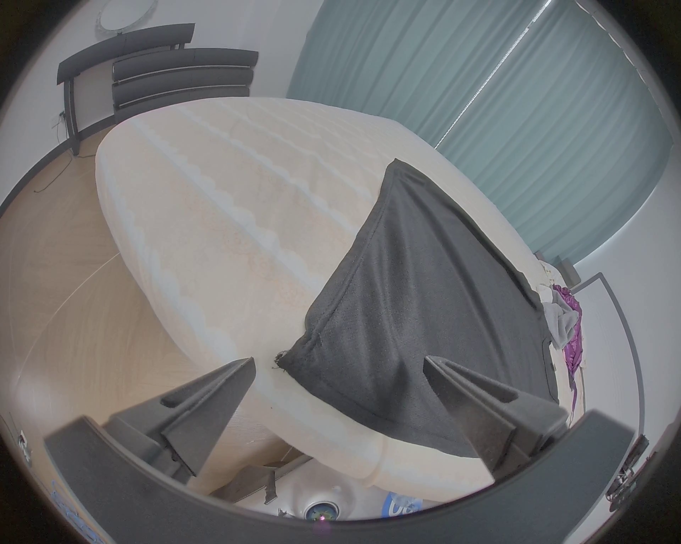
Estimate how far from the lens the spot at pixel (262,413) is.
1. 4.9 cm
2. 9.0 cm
2. 9.0 cm
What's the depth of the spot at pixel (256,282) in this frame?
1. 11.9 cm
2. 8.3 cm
1. 11.9 cm
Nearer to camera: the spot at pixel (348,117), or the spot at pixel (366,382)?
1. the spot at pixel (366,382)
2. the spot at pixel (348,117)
1. the spot at pixel (366,382)
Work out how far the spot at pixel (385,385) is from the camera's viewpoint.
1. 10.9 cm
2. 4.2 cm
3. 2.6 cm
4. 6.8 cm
1. 10.9 cm
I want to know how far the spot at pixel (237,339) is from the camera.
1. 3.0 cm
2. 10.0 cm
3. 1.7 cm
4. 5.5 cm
2. 10.0 cm
